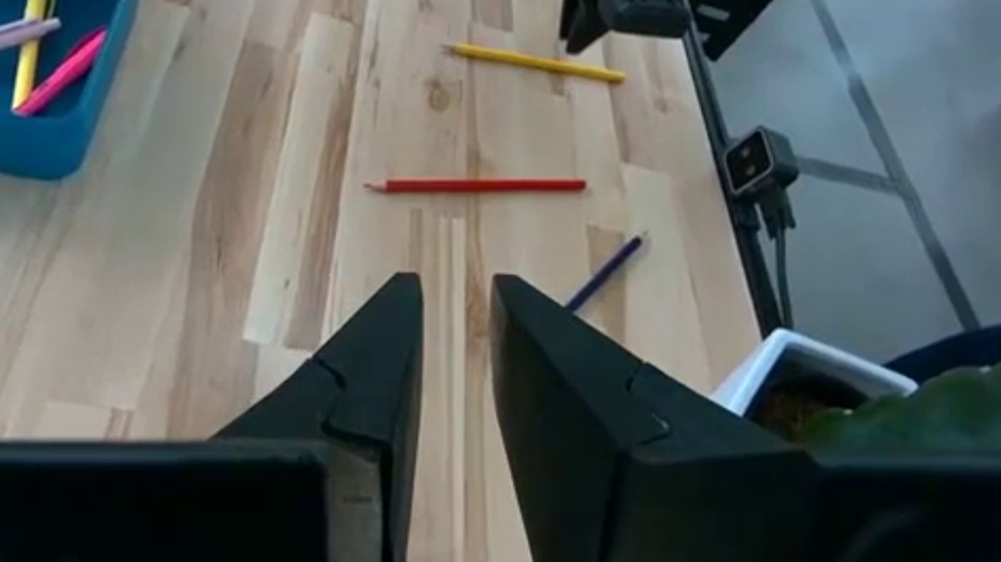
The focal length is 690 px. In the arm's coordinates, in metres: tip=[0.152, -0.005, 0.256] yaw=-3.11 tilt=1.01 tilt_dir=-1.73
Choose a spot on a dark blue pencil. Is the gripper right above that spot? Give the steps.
Dark blue pencil: pixel (598, 279)
Going straight down, the gripper lands at: (266, 559)
Offset right in the image ≈ 0.211 m
Offset up in the image ≈ 0.182 m
Image right, in the arm's axes = (cos(yaw), sin(yaw)) = (cos(-3.11), sin(-3.11)) = (-1.000, -0.032)
Image up, in the arm's axes = (-sin(yaw), cos(yaw)) = (0.032, -1.000)
Move = offset right · image right + offset up · image up = 0.211 · (-1.000, -0.032) + 0.182 · (0.032, -1.000) = (-0.205, -0.189) m
Goal = tip + move = (0.152, -0.005) + (-0.205, -0.189) = (-0.053, -0.194) m
Length of the move = √((-0.205)² + (-0.189)²) = 0.279 m
Lined up (within 0.02 m)? 0.279 ≥ 0.02, so no
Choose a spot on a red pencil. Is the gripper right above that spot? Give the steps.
Red pencil: pixel (402, 184)
Going straight down, the gripper lands at: (266, 559)
Offset right in the image ≈ 0.067 m
Offset up in the image ≈ 0.233 m
Image right, in the arm's axes = (cos(yaw), sin(yaw)) = (cos(-3.11), sin(-3.11)) = (-1.000, -0.032)
Image up, in the arm's axes = (-sin(yaw), cos(yaw)) = (0.032, -1.000)
Move = offset right · image right + offset up · image up = 0.067 · (-1.000, -0.032) + 0.233 · (0.032, -1.000) = (-0.060, -0.235) m
Goal = tip + move = (0.152, -0.005) + (-0.060, -0.235) = (0.092, -0.240) m
Length of the move = √((-0.060)² + (-0.235)²) = 0.243 m
Lined up (within 0.02 m)? 0.243 ≥ 0.02, so no
